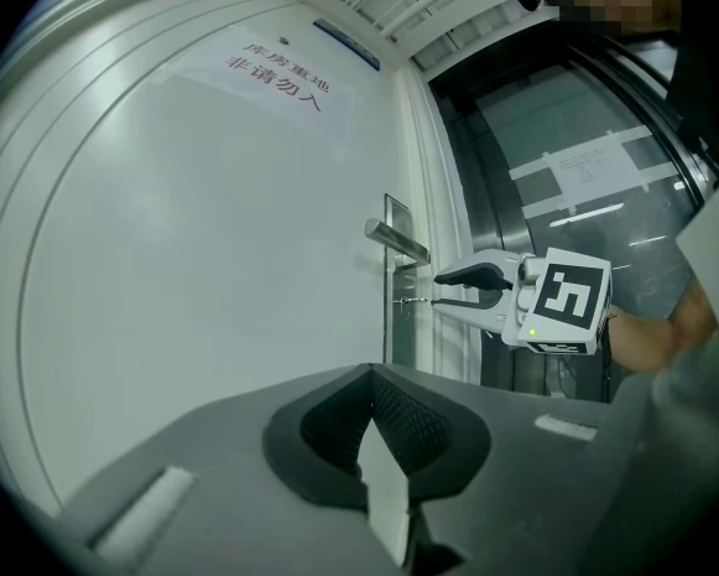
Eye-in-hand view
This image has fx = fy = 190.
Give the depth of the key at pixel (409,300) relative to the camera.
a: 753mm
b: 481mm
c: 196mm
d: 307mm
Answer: d: 307mm
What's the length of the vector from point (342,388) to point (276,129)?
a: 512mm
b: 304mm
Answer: b: 304mm
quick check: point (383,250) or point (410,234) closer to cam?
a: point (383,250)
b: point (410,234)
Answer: a: point (383,250)
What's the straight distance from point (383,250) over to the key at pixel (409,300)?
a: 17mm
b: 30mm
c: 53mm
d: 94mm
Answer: d: 94mm
